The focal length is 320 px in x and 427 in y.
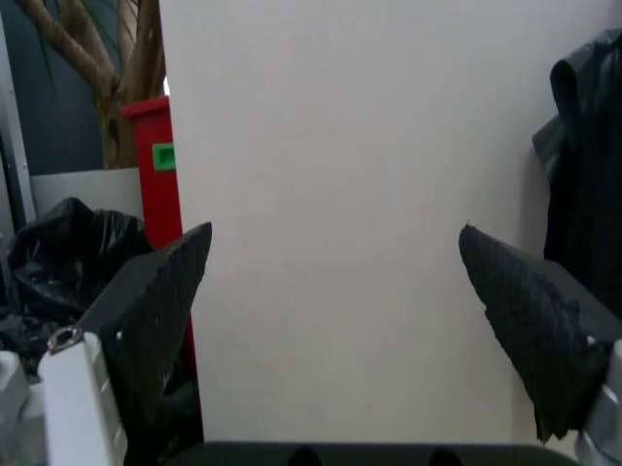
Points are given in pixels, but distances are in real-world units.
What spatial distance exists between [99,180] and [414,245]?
73.2 cm

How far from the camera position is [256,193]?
1.558ft

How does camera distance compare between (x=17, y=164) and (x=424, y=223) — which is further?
(x=17, y=164)

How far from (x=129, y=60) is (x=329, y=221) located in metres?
0.68

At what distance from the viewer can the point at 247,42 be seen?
0.45 meters

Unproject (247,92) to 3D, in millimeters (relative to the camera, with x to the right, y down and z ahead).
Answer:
(-91, -157, 460)

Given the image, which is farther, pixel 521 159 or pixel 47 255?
pixel 47 255

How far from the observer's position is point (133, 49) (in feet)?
2.60

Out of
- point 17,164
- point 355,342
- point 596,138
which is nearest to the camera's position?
point 596,138

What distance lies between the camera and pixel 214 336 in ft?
1.70

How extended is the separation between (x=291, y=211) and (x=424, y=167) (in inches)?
7.54

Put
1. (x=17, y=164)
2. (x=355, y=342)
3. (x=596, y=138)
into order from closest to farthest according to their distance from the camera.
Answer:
1. (x=596, y=138)
2. (x=355, y=342)
3. (x=17, y=164)

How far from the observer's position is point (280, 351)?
0.50 meters

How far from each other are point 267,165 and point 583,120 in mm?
378

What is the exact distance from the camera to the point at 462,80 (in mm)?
403

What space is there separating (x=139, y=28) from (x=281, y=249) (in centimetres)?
64.2

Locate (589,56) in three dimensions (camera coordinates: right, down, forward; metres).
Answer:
(0.284, -0.136, 0.317)

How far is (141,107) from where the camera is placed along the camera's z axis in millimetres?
600

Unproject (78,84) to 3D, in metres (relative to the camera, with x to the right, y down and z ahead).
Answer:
(-0.609, -0.296, 0.816)

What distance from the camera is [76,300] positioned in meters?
0.53

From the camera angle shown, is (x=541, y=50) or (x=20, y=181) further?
(x=20, y=181)

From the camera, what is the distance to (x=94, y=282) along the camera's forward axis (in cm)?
57.9

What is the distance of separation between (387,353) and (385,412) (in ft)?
0.24
